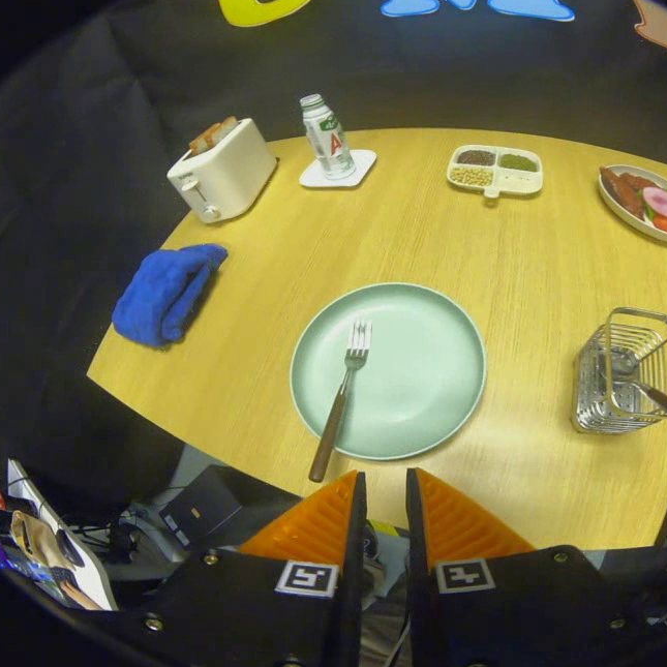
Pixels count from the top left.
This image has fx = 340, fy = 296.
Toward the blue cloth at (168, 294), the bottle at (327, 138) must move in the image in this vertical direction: down.
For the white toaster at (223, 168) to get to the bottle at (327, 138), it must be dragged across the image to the right.
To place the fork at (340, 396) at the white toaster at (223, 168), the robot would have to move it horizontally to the left in the image.
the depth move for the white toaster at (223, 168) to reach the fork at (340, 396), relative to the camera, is closer
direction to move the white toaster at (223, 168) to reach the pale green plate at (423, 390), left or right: right
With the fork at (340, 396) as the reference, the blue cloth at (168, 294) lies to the left in the picture.
